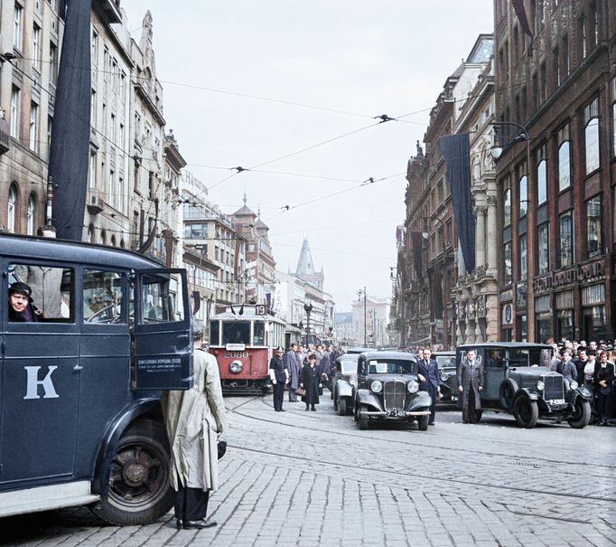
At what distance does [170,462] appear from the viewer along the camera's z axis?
23.7 ft

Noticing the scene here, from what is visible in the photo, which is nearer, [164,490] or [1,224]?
[164,490]

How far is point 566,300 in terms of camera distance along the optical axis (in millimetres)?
30969

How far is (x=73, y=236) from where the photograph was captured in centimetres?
2369

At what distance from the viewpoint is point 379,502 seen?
8414 millimetres

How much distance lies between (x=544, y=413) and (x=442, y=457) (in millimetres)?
6392

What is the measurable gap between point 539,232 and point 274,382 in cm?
1798

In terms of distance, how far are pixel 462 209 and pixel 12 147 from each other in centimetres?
2129

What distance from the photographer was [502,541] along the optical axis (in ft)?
21.9

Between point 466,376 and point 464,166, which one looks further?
point 464,166

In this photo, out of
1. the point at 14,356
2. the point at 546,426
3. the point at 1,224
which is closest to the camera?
the point at 14,356

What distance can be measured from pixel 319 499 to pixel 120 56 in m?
40.5

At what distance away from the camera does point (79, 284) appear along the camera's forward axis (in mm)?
7156

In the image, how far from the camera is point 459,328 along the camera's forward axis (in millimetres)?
51906

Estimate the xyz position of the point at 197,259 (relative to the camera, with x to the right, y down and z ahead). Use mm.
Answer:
(-10278, -1342, 76750)

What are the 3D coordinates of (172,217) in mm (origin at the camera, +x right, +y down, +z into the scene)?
(-10581, -4359, 64312)

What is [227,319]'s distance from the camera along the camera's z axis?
95.1 feet

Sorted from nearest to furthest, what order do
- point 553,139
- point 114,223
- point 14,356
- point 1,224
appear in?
point 14,356, point 1,224, point 553,139, point 114,223

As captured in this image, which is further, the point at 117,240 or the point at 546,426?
the point at 117,240

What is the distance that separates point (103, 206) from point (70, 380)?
33.2m

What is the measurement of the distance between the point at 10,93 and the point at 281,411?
48.3ft

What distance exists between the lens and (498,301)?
143 feet

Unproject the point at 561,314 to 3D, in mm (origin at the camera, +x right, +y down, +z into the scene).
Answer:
(9769, 1567, 31859)
